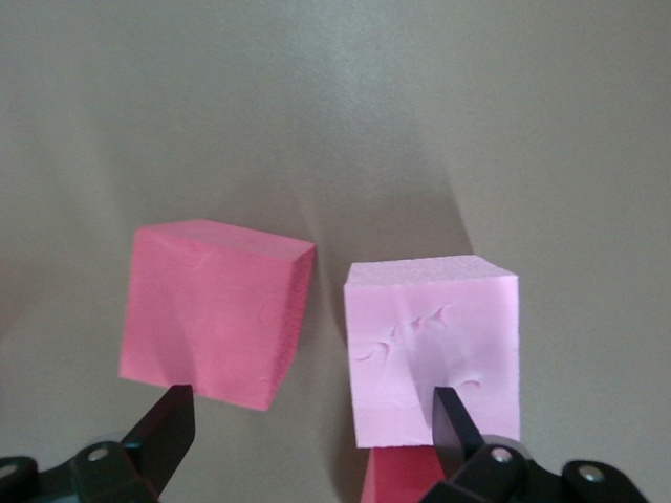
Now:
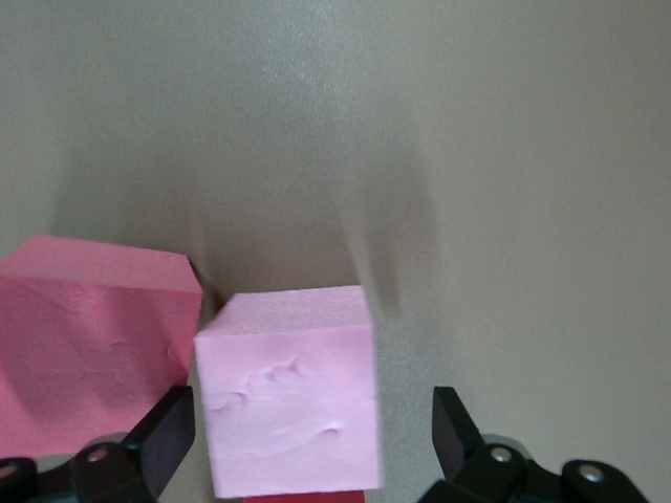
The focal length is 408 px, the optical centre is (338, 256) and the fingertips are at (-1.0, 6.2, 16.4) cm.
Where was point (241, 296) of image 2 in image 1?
[359, 264]
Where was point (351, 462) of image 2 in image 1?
[492, 415]
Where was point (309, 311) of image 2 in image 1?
[440, 271]
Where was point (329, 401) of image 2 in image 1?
[472, 352]
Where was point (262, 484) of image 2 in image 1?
[402, 435]
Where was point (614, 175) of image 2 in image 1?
out of view
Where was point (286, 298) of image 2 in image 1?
[406, 264]
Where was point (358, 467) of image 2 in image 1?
[498, 421]
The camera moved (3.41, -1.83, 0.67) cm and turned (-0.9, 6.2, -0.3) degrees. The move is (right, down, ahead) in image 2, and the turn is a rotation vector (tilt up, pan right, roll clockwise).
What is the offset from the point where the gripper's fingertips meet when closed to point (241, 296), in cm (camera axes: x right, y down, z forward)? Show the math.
In image 1: (359, 264)
Lens distortion: small
With the camera's turn undone = (359, 264) rotated by (0.9, -6.2, 0.3) degrees = (315, 258)
Shift in x = 315 - 241 = 74 px
Pixels from centre = 315 - 338 = -23 px
Depth = (focal length · move right - pixels from centre · move ahead) / shift = (408 · 3.41 - (-23) · 0.67) / 74 = (1391.28 - (-15.41)) / 74 = 1406.69 / 74 = 19.0 cm
Right of the camera = (x - centre x) · depth / focal length = (241 - 338) · 19.0 / 408 = -4.5 cm
Down from the camera = (y - centre y) · depth / focal length = (296 - 256) · 19.0 / 408 = 1.9 cm
From the fingertips = (right, down, depth) - fingertips = (-4.5, 1.9, 19.0) - (-1.0, 6.2, 16.4) = (-3.5, -4.3, 2.6) cm
Between the fingers? no
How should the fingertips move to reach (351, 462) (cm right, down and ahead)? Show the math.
In image 1: (492, 415)
Lens distortion: small
With the camera's turn undone = (492, 415) rotated by (0.9, -6.2, 0.3) degrees = (442, 403)
Shift in x = 442 - 351 = 91 px
Pixels from centre = 442 - 338 = 104 px
Depth = (focal length · move right - pixels from centre · move ahead) / shift = (408 · 3.41 - 104 · 0.67) / 91 = (1391.28 - 69.68) / 91 = 1321.6 / 91 = 14.5 cm
Right of the camera = (x - centre x) · depth / focal length = (351 - 338) · 14.5 / 408 = 0.5 cm
Down from the camera = (y - centre y) · depth / focal length = (462 - 256) · 14.5 / 408 = 7.3 cm
From the fingertips = (right, down, depth) - fingertips = (0.5, 7.3, 14.5) - (-1.0, 6.2, 16.4) = (1.5, 1.1, -1.9) cm
Between the fingers? maybe
